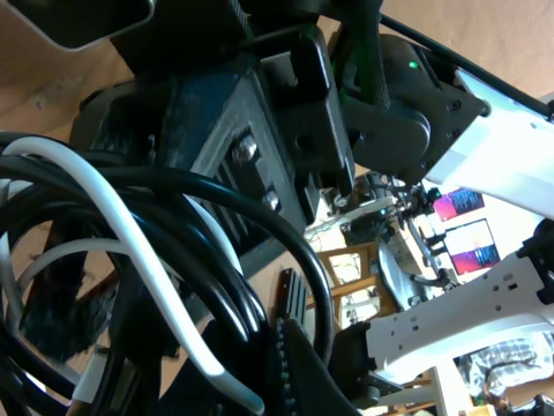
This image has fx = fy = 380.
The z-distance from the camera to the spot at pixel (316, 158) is 13.3 cm.
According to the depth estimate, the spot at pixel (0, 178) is 8.3 cm from the camera.
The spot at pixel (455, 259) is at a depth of 332.8 cm.
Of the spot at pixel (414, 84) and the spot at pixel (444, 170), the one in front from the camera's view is the spot at pixel (414, 84).
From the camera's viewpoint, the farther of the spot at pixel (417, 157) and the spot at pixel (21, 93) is the spot at pixel (21, 93).
